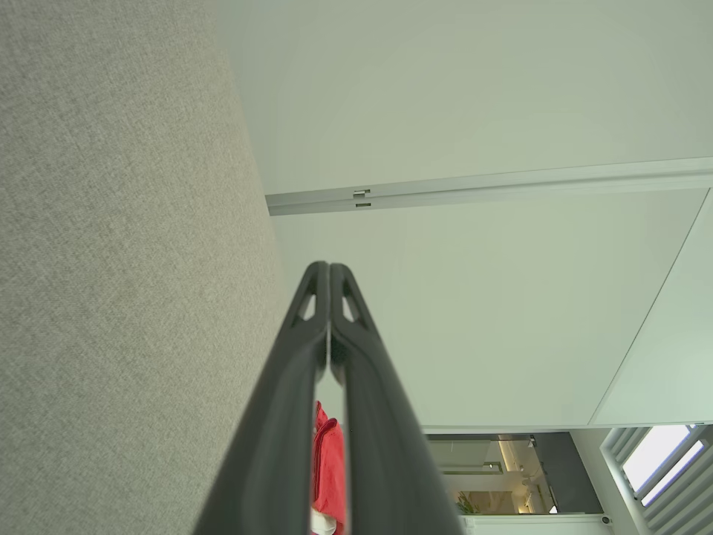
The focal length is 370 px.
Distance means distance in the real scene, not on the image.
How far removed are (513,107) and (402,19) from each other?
255mm

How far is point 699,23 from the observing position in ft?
1.977

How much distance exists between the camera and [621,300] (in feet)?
3.265

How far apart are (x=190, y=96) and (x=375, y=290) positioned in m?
0.768

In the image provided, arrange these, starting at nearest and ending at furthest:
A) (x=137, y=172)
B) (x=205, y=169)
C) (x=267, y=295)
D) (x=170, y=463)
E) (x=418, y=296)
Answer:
(x=137, y=172)
(x=170, y=463)
(x=205, y=169)
(x=267, y=295)
(x=418, y=296)

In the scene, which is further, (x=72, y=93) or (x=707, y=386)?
(x=707, y=386)

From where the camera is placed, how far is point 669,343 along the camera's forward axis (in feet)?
3.544

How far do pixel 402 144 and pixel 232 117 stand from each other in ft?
1.451

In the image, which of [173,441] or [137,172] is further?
[173,441]

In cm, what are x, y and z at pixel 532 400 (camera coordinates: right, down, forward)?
(58.2, 44.2, 128.0)

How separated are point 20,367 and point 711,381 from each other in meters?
1.640

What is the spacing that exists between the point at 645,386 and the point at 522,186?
86.5 cm

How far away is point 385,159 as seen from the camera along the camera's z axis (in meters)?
0.737

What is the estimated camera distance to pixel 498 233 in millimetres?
871

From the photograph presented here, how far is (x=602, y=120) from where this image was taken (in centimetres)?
70.5

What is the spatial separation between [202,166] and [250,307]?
147 millimetres

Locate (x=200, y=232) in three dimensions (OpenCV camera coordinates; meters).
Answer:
(-0.115, -0.026, 0.259)

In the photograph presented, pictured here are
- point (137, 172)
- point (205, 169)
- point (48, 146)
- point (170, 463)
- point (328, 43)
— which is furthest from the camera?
point (328, 43)

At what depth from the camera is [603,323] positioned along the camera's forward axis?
1.048m

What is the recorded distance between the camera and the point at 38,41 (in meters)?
0.128

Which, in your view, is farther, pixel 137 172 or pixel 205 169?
pixel 205 169

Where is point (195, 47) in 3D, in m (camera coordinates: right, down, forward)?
(-0.125, -0.173, 0.264)

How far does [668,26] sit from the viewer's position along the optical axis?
602mm
